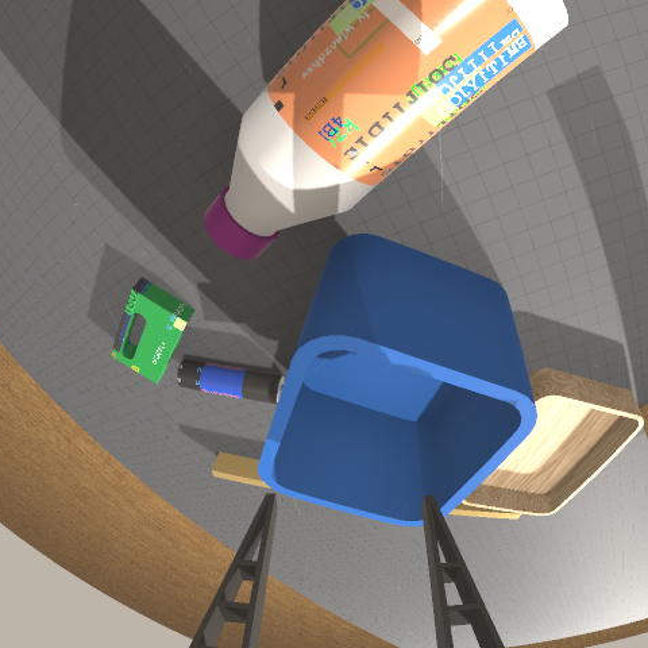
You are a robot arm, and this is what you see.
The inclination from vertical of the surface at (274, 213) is 58°.
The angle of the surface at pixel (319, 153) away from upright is 85°.
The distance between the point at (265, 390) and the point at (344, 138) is 16.7 cm.
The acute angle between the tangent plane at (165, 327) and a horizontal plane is 0°.
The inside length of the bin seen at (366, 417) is 10.0 cm.
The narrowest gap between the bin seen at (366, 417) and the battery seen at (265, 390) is 0.5 cm.
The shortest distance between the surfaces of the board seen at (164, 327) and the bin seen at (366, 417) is 6.3 cm.
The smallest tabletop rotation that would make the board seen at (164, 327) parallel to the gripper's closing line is 56°.
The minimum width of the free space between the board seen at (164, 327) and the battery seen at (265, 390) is 0.7 cm.
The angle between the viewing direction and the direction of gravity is 39°.
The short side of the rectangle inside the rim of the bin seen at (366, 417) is 8.5 cm.
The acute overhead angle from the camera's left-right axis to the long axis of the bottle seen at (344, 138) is 49°.
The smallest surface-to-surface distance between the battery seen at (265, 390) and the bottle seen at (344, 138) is 9.4 cm.
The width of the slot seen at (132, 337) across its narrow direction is 1.0 cm.
